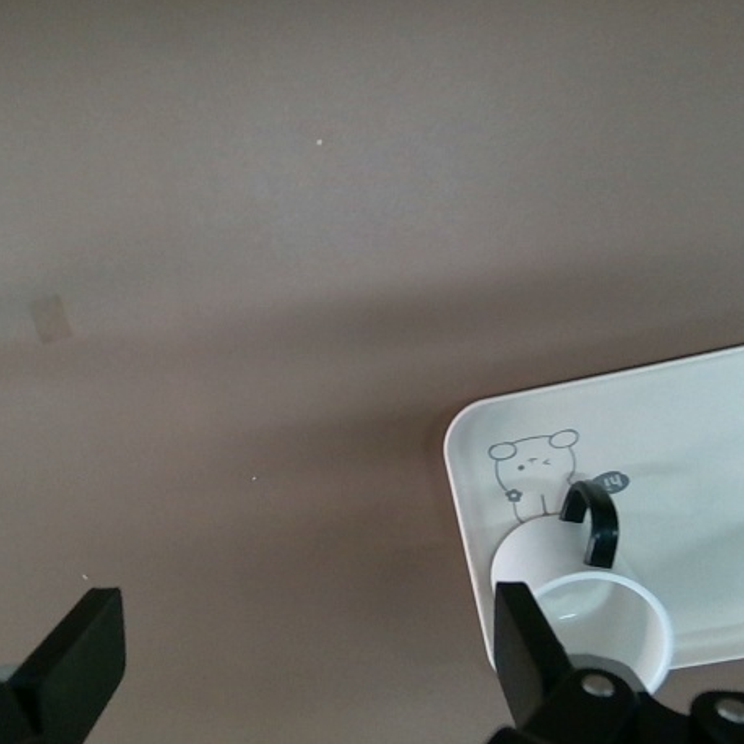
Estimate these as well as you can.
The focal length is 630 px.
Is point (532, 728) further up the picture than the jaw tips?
No.

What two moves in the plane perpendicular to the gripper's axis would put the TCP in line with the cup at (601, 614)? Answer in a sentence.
Go 18.3 centimeters right and 13.7 centimeters down.

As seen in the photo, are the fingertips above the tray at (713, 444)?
No.

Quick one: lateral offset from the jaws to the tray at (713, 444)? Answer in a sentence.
It's 24.7 centimeters right.

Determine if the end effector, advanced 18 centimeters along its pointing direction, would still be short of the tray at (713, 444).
Yes.

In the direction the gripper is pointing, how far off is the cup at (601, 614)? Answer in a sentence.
The cup at (601, 614) is 25.9 centimeters ahead.

